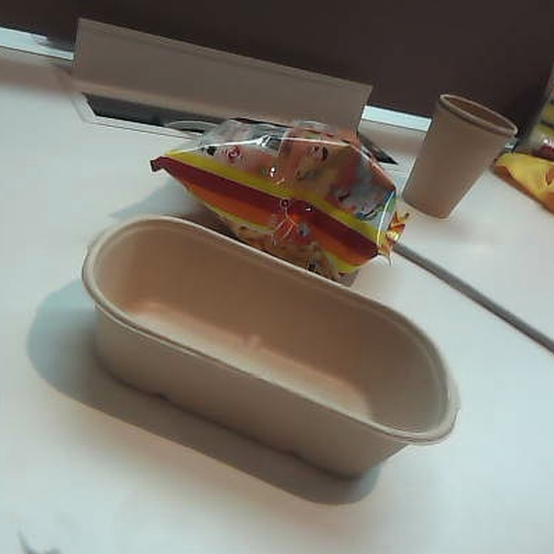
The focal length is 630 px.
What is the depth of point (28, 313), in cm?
32.9
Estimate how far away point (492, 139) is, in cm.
58.5
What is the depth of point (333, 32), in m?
0.735
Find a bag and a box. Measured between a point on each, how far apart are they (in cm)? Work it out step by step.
Bag: at (286, 195), depth ~ 41.4 cm
Box: at (198, 383), depth ~ 28.7 cm
Difference across the image ~ 12.8 cm
Depth difference = 41.4 - 28.7 = 12.7 cm
Straight-line distance = sqrt(difference across the image**2 + depth difference**2) = sqrt(12.8**2 + 12.7**2) = 18.0 cm
